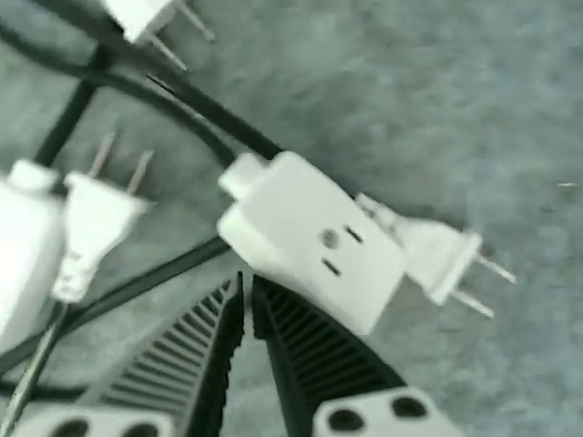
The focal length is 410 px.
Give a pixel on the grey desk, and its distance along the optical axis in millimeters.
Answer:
(474, 110), 128 millimeters

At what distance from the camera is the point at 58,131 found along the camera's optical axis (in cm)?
13.0

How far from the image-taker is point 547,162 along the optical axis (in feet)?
0.424

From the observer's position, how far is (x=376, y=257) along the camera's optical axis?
0.116 metres

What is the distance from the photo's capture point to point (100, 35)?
117 mm

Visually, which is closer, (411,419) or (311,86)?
(411,419)

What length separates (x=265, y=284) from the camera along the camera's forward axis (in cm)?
11.6

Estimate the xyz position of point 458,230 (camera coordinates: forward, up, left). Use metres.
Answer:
(0.132, -0.004, -0.054)

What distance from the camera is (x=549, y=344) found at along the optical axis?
0.443ft

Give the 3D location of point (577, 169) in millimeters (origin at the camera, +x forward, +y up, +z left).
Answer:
(129, 15, -90)

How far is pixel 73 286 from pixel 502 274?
13.5cm

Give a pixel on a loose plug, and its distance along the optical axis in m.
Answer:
(436,255), 0.124 m

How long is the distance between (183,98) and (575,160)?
12.2cm

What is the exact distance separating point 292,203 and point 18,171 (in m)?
0.083

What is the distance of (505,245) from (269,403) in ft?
0.307

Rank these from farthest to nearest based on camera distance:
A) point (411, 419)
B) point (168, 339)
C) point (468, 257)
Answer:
point (468, 257) → point (168, 339) → point (411, 419)

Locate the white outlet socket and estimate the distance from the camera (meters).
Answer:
[310, 241], 0.109 meters

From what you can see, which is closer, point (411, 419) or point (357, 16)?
point (411, 419)

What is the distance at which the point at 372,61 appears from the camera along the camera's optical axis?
128 millimetres

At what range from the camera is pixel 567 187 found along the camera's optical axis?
13.0cm
